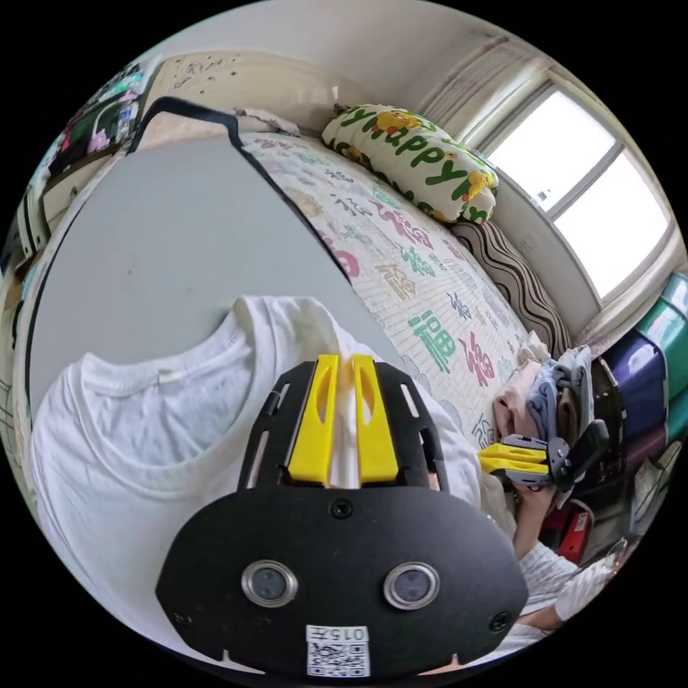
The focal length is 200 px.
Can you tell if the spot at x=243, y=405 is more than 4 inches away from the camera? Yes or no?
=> yes
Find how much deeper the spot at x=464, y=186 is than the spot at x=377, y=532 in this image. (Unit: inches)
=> 25.2
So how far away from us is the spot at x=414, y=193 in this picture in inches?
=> 33.4
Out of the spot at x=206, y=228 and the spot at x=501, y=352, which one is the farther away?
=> spot at x=501, y=352
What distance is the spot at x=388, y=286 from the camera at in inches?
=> 13.9
